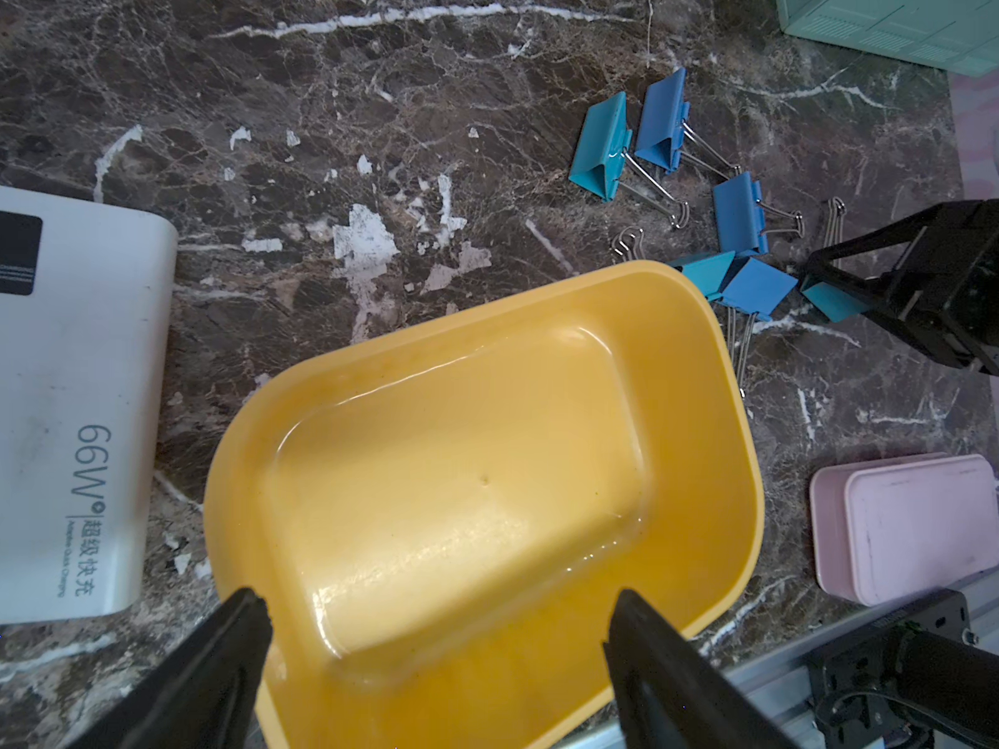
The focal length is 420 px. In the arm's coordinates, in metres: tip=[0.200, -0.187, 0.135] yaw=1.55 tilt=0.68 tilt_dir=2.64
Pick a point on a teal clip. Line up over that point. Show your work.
Teal clip: pixel (828, 307)
Going straight down, the gripper lands at: (352, 511)
Error right in the picture ~ 0.353 m
Error up in the picture ~ 0.120 m
Picture right, in the arm's axes = (cos(yaw), sin(yaw)) = (cos(1.55), sin(1.55)) = (0.021, 1.000)
Picture up, in the arm's axes = (-sin(yaw), cos(yaw)) = (-1.000, 0.021)
Move = error right * picture right + error up * picture up = 0.353 * (0.021, 1.000) + 0.120 * (-1.000, 0.021) = (-0.113, 0.356) m
Target = tip + move = (0.200, -0.187) + (-0.113, 0.356) = (0.087, 0.169) m
Distance to move = sqrt((-0.113)**2 + 0.356**2) = 0.374 m
Lined up before moving (within 0.02 m)? 0.374 >= 0.02, so no
